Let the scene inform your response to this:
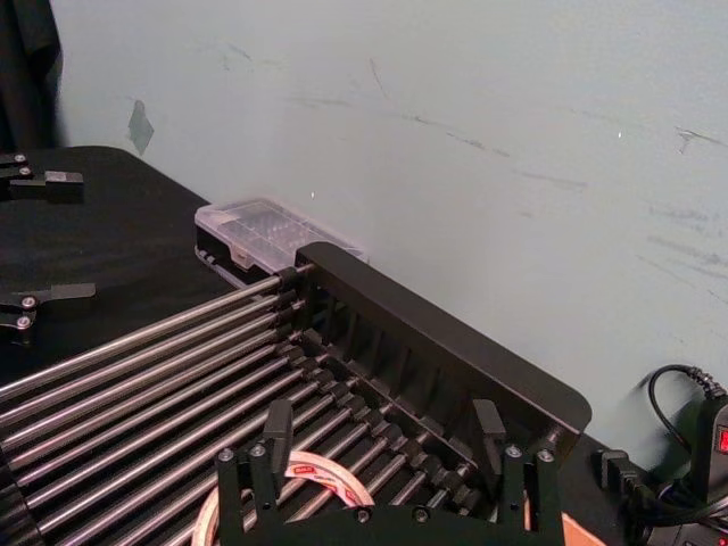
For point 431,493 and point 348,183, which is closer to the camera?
point 431,493

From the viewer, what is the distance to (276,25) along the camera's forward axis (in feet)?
1.36

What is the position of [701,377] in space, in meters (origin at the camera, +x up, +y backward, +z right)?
(-0.059, -0.271, 0.204)

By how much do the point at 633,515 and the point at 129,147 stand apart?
0.76m

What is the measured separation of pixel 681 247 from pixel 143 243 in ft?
1.53

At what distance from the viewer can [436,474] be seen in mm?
275

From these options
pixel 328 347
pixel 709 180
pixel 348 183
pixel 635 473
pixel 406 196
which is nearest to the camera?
pixel 709 180

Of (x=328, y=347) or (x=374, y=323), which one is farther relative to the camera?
(x=328, y=347)

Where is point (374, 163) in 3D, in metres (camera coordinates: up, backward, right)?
(0.102, -0.391, 0.007)

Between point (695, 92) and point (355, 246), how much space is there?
11.14 inches

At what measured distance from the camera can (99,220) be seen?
491 millimetres

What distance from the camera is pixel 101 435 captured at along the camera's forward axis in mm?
256

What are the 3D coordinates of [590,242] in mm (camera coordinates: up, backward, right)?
(24, -294, 148)

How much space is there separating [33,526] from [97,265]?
26.3 cm

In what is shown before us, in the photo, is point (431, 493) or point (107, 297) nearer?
point (431, 493)

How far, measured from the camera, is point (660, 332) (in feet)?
0.93

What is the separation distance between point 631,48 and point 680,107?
0.140 ft

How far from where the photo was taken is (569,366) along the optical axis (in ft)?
1.10

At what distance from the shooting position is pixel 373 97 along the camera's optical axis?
369mm

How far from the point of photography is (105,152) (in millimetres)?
659

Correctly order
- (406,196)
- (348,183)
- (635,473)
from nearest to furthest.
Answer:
(635,473)
(406,196)
(348,183)

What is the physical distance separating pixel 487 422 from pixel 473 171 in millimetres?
216

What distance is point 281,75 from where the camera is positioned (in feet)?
1.42
